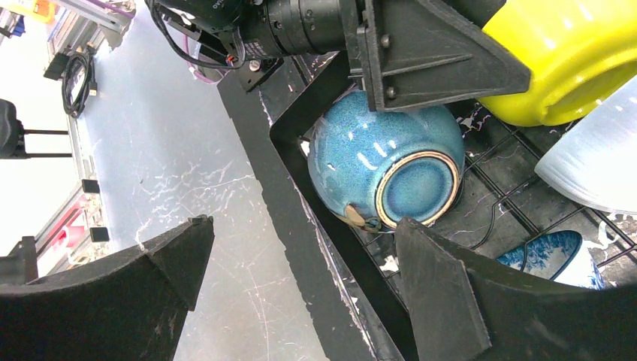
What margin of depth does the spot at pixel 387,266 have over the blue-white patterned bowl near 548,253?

9.3 centimetres

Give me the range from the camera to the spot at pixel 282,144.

34.2 centimetres

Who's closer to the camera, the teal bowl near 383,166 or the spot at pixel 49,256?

the teal bowl near 383,166

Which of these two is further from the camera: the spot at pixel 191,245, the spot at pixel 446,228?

the spot at pixel 446,228

